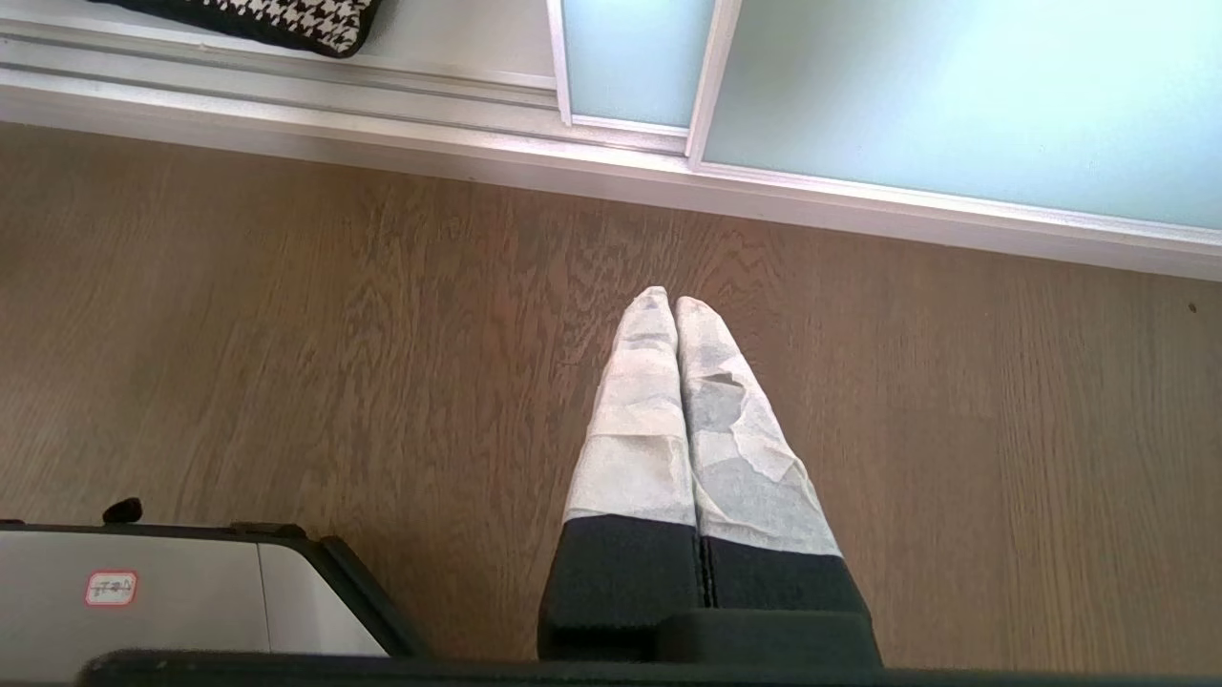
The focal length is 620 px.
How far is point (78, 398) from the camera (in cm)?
70.9
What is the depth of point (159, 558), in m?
0.421
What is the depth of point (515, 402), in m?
0.721
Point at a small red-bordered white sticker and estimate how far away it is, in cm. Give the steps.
Location: (112, 583)
Opposite edges: (86, 588), (136, 588)
Apparent size = 136 - 86 = 50 px
True size ~ 3.3 cm
Distance = focal length * true size / apparent size = 620 * 3.3 / 50 = 40.9 cm
